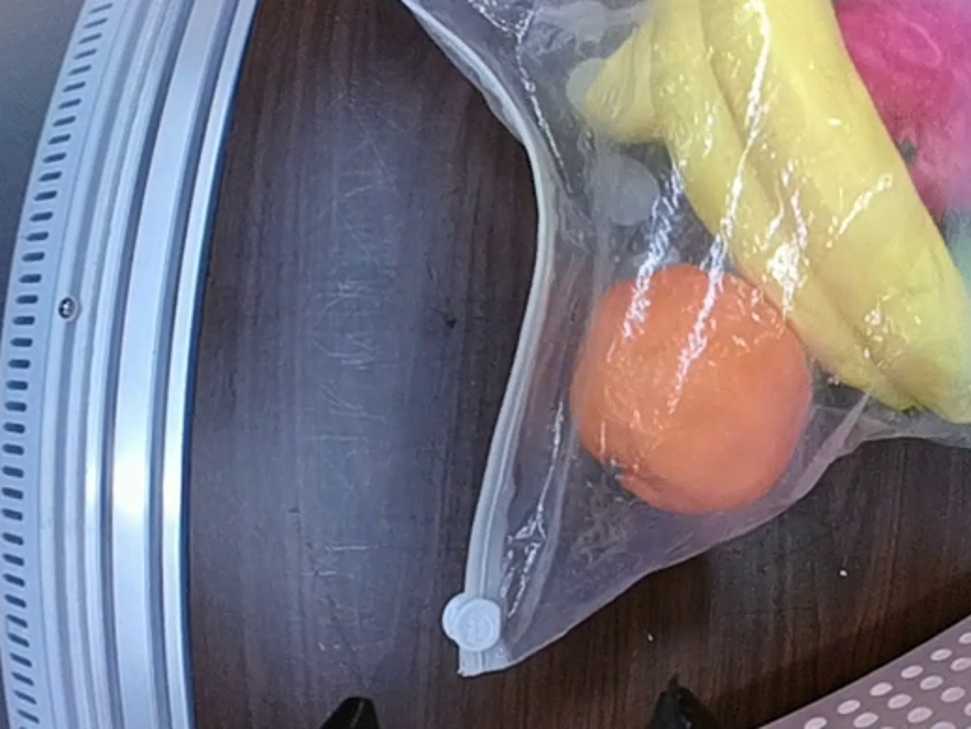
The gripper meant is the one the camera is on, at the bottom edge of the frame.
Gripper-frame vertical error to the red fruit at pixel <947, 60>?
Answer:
4.6 in up
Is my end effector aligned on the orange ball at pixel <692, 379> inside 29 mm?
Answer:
no
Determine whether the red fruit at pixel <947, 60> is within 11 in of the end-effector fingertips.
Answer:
yes
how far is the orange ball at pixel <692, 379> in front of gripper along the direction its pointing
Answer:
3.3 in
